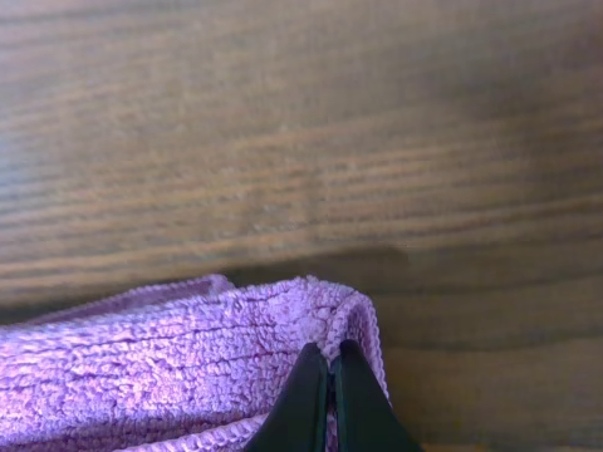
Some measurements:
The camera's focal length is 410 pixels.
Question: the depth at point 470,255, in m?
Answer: 0.121 metres

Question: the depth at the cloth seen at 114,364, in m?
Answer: 0.127 metres

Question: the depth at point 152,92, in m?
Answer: 0.170 metres

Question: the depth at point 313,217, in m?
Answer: 0.137 metres

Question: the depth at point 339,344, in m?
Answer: 0.089 metres

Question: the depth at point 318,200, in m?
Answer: 0.138 metres

